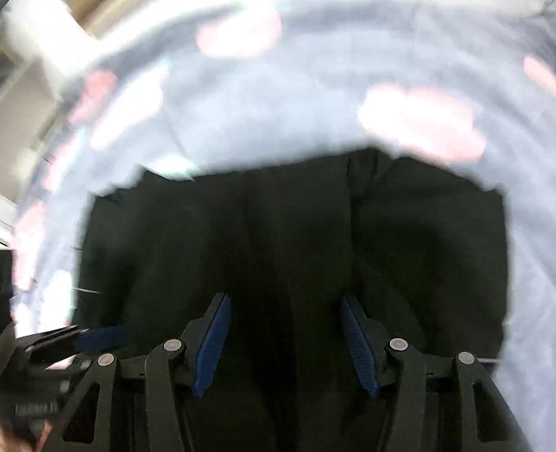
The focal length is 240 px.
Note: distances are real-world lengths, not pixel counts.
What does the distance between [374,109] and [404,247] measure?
186mm

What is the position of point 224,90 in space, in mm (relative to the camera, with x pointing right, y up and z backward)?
(-89, 219, -341)

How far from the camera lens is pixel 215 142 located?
0.302 m

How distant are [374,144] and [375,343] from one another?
0.711ft

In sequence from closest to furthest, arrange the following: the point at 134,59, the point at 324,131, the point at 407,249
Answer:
the point at 407,249
the point at 324,131
the point at 134,59

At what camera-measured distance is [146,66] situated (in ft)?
1.635

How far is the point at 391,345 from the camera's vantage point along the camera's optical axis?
0.073 meters

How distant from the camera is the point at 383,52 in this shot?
28.3 centimetres

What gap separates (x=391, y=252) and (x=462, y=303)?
69 millimetres

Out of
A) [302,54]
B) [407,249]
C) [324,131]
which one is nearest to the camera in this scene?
[407,249]

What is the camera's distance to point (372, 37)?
302 mm

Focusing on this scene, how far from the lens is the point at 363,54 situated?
11.56 inches

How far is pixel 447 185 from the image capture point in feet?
0.564

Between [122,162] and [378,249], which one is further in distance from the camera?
[122,162]

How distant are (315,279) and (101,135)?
0.573 meters

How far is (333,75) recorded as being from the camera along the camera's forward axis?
0.291 metres

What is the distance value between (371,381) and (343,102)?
297 millimetres

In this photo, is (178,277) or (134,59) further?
(134,59)

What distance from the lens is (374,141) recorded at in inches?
9.34

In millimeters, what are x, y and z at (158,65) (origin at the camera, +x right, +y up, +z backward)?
(-312, 417, -466)

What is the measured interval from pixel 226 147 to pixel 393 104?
0.722 ft

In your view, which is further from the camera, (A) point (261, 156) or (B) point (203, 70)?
(B) point (203, 70)

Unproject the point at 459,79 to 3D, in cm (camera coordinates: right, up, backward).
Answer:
(26.1, 21.9, -22.7)
